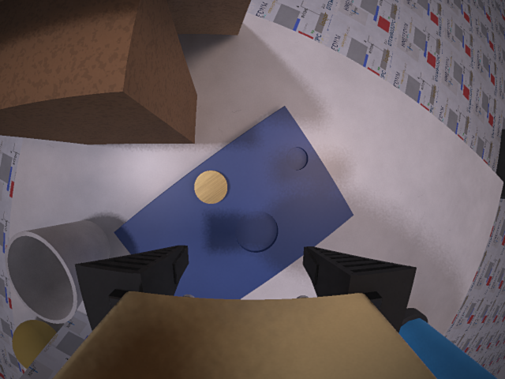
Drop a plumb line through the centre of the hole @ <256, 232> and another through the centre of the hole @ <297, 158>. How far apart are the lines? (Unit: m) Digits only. 0.07
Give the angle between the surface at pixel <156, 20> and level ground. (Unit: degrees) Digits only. 90
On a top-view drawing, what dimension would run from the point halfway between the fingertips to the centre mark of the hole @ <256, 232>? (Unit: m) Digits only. 0.02
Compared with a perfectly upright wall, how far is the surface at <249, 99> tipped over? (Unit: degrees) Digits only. 90
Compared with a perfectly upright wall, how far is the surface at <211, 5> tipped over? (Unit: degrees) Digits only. 21
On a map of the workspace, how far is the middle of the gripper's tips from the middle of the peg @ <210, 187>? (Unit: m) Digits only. 0.04
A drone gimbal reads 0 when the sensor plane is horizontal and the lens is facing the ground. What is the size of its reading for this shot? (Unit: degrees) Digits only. 9
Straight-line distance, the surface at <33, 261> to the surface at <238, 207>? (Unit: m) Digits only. 0.18
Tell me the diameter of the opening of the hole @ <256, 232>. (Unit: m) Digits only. 0.04
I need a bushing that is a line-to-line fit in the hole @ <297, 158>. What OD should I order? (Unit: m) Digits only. 0.02
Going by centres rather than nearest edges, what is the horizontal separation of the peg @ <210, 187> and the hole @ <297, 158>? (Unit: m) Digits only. 0.08
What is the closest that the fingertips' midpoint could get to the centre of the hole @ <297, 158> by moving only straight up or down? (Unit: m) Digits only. 0.08
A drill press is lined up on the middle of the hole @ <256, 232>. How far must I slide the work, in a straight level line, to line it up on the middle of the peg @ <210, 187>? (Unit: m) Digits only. 0.05
